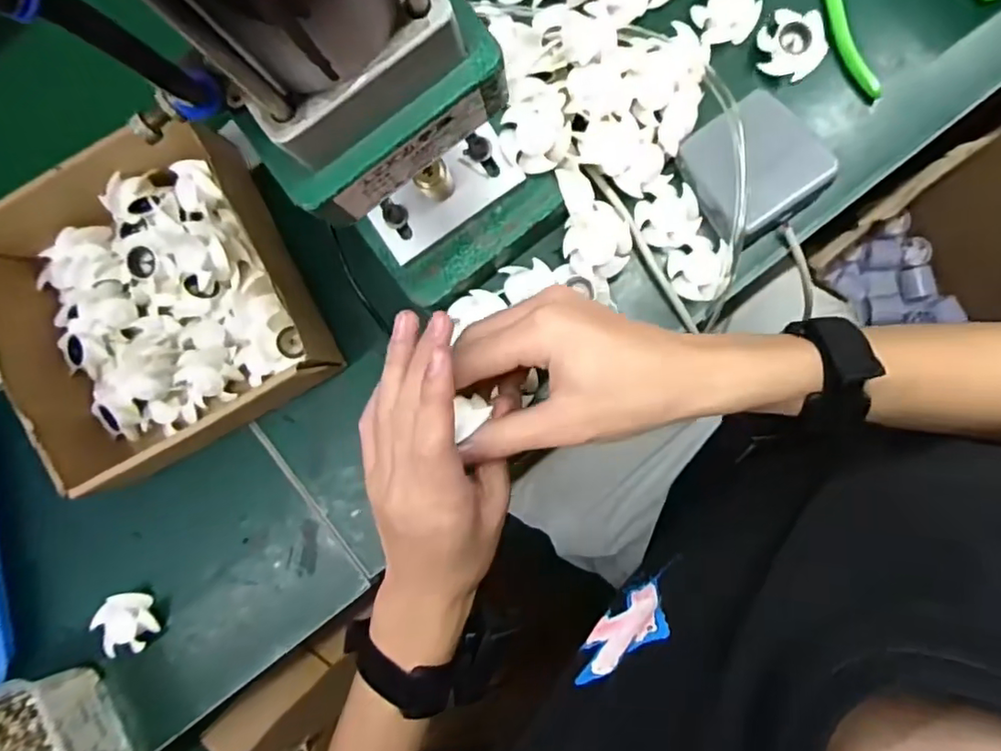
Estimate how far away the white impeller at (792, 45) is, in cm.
42.1
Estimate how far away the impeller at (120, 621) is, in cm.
46.0
